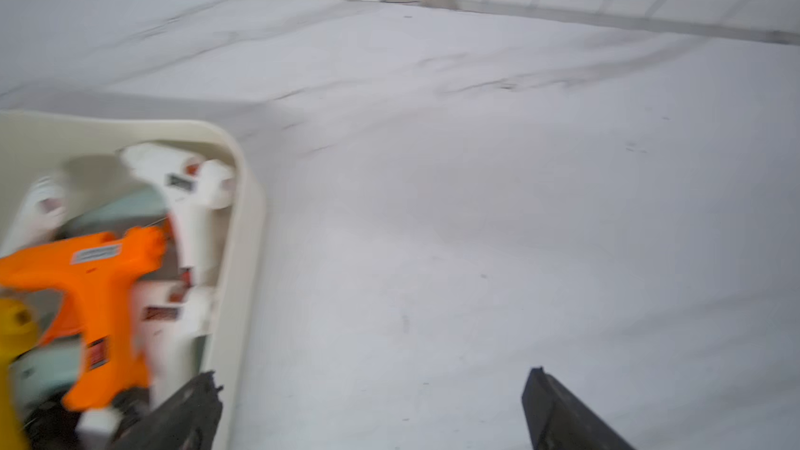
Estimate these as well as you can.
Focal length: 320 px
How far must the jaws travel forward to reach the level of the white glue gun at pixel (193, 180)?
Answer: About 0.160 metres
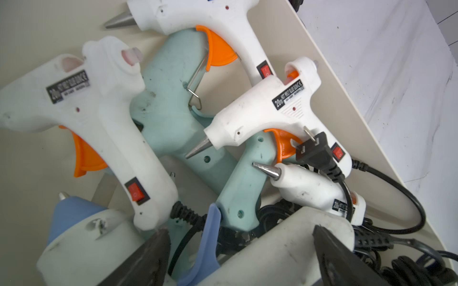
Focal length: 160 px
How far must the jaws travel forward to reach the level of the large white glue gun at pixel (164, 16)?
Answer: About 0.076 metres
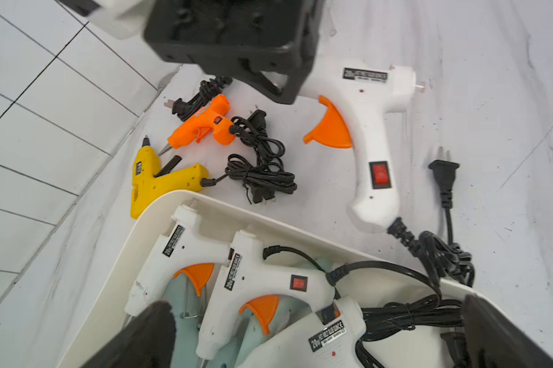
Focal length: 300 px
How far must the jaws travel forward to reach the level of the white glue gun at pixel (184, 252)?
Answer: About 0.148 metres
